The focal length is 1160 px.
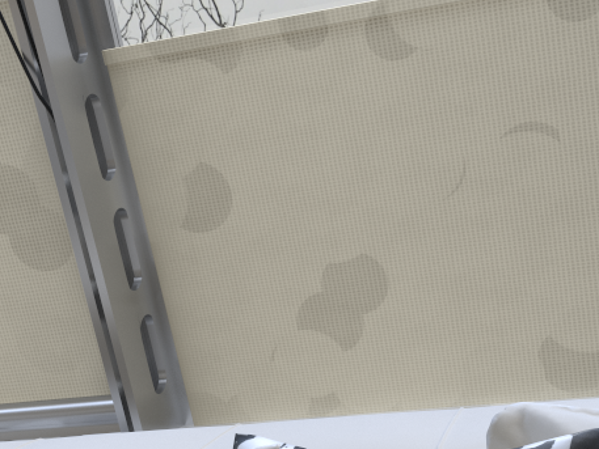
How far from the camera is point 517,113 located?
2.75 metres

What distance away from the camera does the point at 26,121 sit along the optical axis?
3005 mm

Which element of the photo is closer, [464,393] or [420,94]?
[420,94]

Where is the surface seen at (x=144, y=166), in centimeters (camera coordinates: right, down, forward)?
(-40, -15, 298)

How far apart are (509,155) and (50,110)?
1089 mm

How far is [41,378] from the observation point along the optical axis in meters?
3.24

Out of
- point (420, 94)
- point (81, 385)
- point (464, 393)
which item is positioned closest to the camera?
point (420, 94)

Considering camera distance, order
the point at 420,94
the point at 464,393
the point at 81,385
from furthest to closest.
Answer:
the point at 81,385, the point at 464,393, the point at 420,94

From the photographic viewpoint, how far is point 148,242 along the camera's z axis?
121 inches

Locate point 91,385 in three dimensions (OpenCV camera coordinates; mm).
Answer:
(-584, 451, 3211)

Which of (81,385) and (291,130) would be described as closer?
(291,130)

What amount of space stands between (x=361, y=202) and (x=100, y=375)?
2.96 feet

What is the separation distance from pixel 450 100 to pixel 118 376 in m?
1.11

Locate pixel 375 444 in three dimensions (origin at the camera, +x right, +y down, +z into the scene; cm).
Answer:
(13, 37, 196)

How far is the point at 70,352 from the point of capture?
3192 millimetres

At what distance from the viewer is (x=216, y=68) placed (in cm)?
286

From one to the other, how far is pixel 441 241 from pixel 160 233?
72cm

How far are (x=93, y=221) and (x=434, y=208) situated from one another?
0.83 m

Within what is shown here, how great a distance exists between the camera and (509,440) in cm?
159

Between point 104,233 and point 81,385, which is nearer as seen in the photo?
point 104,233

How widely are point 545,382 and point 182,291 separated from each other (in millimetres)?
962

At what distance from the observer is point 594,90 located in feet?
8.85

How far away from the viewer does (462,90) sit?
276 cm
